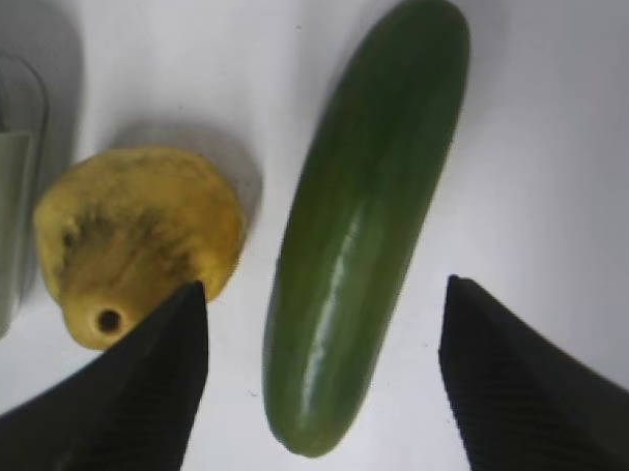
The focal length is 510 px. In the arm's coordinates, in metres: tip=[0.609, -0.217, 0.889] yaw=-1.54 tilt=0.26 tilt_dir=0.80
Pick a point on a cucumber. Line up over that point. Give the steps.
Cucumber: pixel (368, 212)
Spot straight below the gripper: (350, 239)
Gap right in the picture: about 0.005 m
Gap up in the picture: about 0.010 m
Picture right, in the arm's axes = (cos(yaw), sin(yaw)) = (cos(-1.54), sin(-1.54)) = (0.031, -1.000)
Picture up, in the arm's axes = (-sin(yaw), cos(yaw)) = (1.000, 0.031)
Move = gap right * picture right + gap up * picture up = 0.005 * (0.031, -1.000) + 0.010 * (1.000, 0.031) = (0.010, -0.005) m
New position = tip + move = (0.609, -0.217) + (0.010, -0.005) = (0.619, -0.222) m
Length of the move = sqrt(0.010^2 + (-0.005)^2) = 0.011 m
Lined up already (within 0.02 m)? 0.011 < 0.02, so yes
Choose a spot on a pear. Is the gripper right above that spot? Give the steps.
Pear: pixel (141, 238)
Spot straight below the gripper: (350, 239)
Gap right in the picture: about -0.064 m
Gap up in the picture: about 0.005 m
Picture right, in the arm's axes = (cos(yaw), sin(yaw)) = (cos(-1.54), sin(-1.54)) = (0.031, -1.000)
Picture up, in the arm's axes = (-sin(yaw), cos(yaw)) = (1.000, 0.031)
Move = gap right * picture right + gap up * picture up = -0.064 * (0.031, -1.000) + 0.005 * (1.000, 0.031) = (0.003, 0.064) m
New position = tip + move = (0.609, -0.217) + (0.003, 0.064) = (0.612, -0.153) m
Length of the move = sqrt(0.003^2 + 0.064^2) = 0.064 m
Lined up (within 0.02 m)? 0.064 >= 0.02, so no
